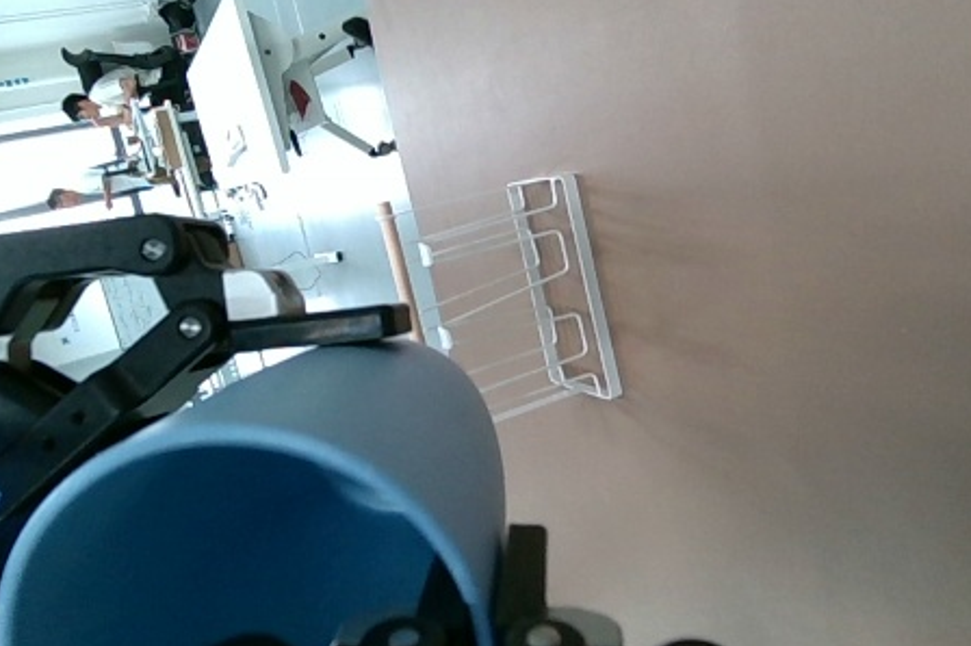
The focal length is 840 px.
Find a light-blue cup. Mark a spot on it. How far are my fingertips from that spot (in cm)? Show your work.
Where the fingertips would meet: at (498, 577), depth ≈ 16.4 cm
Light-blue cup: at (291, 508), depth ≈ 20.4 cm
Forward = object depth - fingertip depth = 20.4 - 16.4 = 4.0 cm
Right of the fingertips ≈ -5.3 cm
Down from the fingertips ≈ -0.2 cm
Straight-line distance = √(forward² + right² + down²) = √(4.0² + (-5.3)² + (-0.2)²) = 6.6 cm
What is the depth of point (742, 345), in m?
0.658
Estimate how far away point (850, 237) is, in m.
0.534
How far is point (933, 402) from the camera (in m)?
0.513
